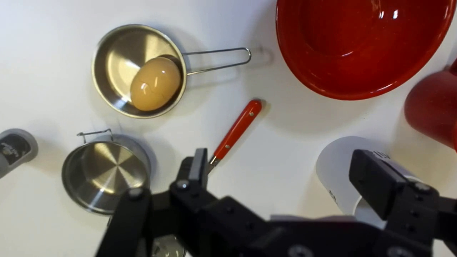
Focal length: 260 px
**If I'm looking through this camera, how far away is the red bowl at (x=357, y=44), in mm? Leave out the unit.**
292

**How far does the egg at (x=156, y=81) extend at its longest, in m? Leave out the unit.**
0.063

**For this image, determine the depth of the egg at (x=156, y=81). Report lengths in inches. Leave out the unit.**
10.6

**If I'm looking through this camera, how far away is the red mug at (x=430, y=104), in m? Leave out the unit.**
0.283

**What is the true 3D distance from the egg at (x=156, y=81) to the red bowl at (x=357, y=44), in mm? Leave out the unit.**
225

